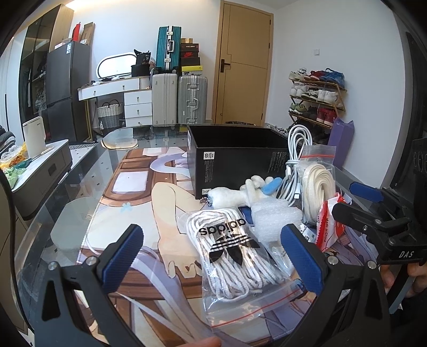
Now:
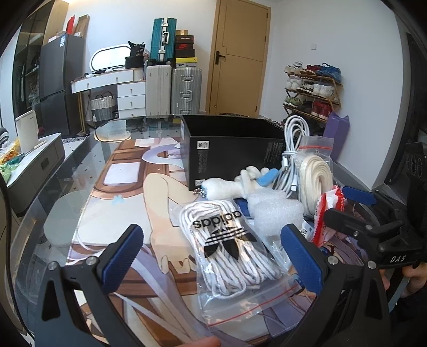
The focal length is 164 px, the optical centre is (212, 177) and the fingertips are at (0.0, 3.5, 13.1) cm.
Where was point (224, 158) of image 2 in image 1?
[229, 168]
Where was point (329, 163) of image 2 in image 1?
[331, 171]
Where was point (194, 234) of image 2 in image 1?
[200, 241]
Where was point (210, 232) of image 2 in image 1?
[215, 239]
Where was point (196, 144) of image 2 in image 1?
[202, 154]
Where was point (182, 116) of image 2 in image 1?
[188, 126]
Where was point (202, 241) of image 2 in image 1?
[208, 247]
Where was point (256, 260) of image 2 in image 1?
[259, 265]
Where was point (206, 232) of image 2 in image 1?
[211, 239]
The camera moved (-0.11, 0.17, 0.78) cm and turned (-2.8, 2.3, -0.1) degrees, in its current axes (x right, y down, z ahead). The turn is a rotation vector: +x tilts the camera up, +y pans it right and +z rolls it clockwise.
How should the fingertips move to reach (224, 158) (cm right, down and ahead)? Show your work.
Match in image 1: (229, 168)
Lens distortion: small
Corrected for the turn = (229, 168) rotated by (2.8, -2.3, 0.1) degrees = (222, 160)
Shift in x = 222 - 224 = -2 px, too small to triangulate
Estimated depth ≈ 20.1 cm
Right of the camera = (x - centre x) × depth / focal length = (224 - 212) × 20.1 / 164 = 1.5 cm
Down from the camera = (y - centre y) × depth / focal length = (158 - 177) × 20.1 / 164 = -2.3 cm
From the fingertips = (right, down, depth) - fingertips = (1.5, -2.3, 20.1) - (0.0, 3.5, 13.1) = (1.5, -5.8, 7.0) cm
Would the fingertips close on that exact spot? no
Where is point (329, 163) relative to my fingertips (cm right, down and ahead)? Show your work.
Match in image 1: (331, 171)
Lens distortion: too large to triangulate
Estimated depth ≈ 18.2 cm
Right of the camera ≈ 15.9 cm
Down from the camera ≈ -1.9 cm
From the fingertips = (right, down, depth) - fingertips = (15.9, -1.9, 18.2) - (0.0, 3.5, 13.1) = (15.9, -5.4, 5.1) cm
Would the fingertips close on that exact spot? no
